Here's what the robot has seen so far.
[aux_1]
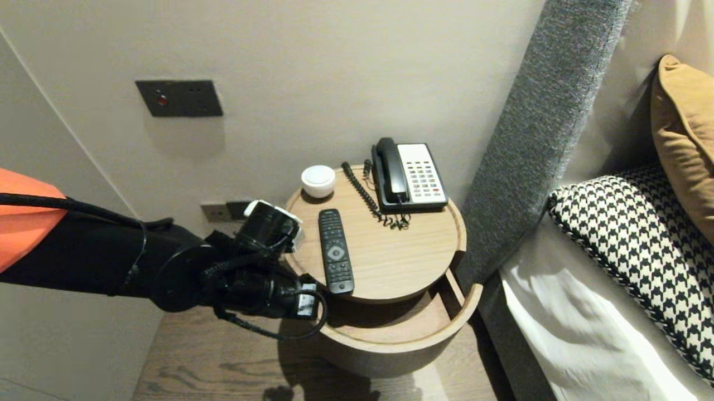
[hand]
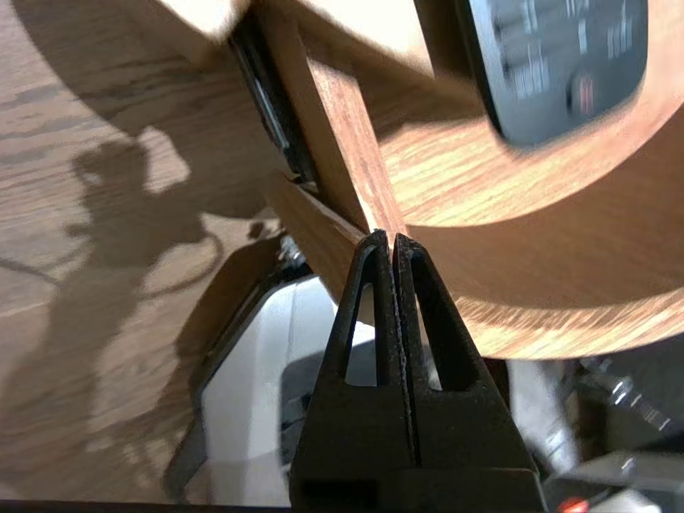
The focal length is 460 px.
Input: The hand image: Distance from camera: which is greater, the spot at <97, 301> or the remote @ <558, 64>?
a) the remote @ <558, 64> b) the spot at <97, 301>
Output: b
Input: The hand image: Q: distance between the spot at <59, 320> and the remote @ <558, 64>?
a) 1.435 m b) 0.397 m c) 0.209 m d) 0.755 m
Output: d
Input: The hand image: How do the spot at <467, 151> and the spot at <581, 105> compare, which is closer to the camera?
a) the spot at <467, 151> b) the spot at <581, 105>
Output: b
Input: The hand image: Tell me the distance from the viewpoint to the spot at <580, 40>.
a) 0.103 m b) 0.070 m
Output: a
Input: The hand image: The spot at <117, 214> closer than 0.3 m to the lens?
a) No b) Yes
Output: a
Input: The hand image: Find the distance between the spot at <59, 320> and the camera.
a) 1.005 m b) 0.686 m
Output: b
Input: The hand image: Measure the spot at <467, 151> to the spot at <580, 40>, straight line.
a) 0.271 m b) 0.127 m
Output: b
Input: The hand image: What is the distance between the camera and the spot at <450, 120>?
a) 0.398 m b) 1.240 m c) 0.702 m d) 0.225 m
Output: d
